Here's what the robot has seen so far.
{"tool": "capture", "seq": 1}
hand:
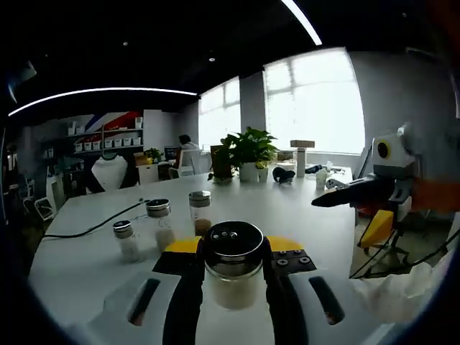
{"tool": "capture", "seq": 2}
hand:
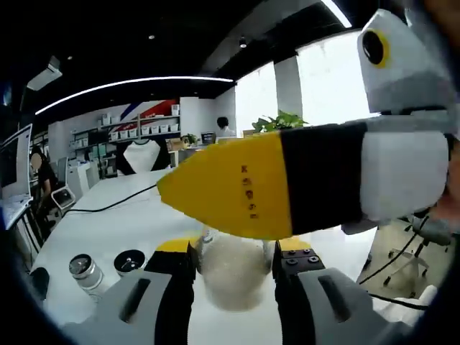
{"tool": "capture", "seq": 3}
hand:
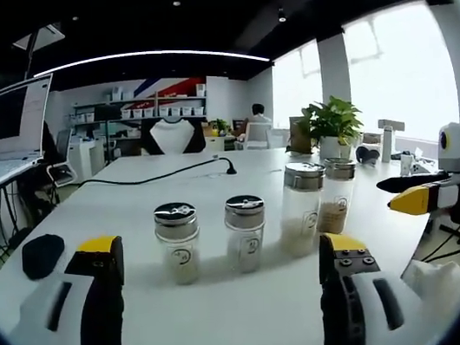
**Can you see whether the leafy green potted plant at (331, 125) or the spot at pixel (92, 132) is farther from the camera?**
The spot at pixel (92, 132)

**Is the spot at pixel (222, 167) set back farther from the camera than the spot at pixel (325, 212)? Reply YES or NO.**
YES

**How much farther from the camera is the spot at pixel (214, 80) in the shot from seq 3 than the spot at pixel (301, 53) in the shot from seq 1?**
10.1 feet

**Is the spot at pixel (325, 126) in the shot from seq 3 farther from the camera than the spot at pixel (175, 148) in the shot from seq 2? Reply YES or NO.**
NO

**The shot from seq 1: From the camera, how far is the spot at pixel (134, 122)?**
12.8 feet

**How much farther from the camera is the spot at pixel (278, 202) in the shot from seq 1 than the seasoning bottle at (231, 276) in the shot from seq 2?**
1.7 feet

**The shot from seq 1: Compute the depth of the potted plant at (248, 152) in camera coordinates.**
3.1 feet

